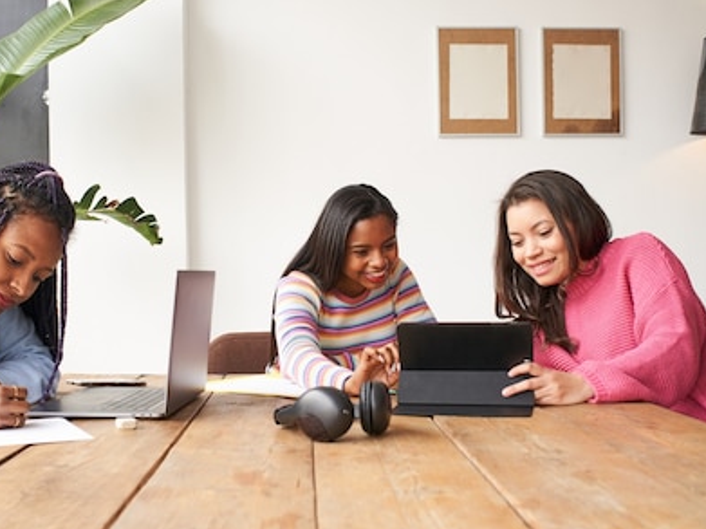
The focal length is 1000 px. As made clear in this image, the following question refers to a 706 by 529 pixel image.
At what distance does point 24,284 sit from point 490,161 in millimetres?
2557

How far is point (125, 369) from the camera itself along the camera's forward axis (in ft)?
12.5

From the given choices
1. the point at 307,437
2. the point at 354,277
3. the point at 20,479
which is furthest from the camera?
the point at 354,277

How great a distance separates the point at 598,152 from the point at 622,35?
486 millimetres

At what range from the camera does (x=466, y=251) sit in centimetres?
402

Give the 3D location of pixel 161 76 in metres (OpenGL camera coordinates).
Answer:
(-0.74, 0.73, -3.82)

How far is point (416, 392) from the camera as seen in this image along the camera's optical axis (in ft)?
5.49

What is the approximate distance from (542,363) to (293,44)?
7.33 feet

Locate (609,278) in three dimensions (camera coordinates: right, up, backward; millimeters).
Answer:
(536, -29, -2119)

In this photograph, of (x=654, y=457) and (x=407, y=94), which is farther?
(x=407, y=94)

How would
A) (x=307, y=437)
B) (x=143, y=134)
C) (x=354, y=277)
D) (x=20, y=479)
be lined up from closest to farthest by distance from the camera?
1. (x=20, y=479)
2. (x=307, y=437)
3. (x=354, y=277)
4. (x=143, y=134)

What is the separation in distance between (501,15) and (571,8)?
0.29m

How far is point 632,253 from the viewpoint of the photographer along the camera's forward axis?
2.10 meters

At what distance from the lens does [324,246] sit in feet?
7.57

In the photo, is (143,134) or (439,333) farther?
(143,134)

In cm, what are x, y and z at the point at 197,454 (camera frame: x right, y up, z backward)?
(-20, -24, -129)

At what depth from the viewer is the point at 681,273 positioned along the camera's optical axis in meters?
2.06

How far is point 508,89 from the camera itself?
3.99 meters

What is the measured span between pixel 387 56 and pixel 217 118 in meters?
0.72

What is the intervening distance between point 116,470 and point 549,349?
1.17m

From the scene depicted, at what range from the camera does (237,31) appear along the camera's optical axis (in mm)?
3929

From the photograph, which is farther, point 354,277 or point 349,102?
point 349,102

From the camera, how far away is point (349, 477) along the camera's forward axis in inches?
45.0
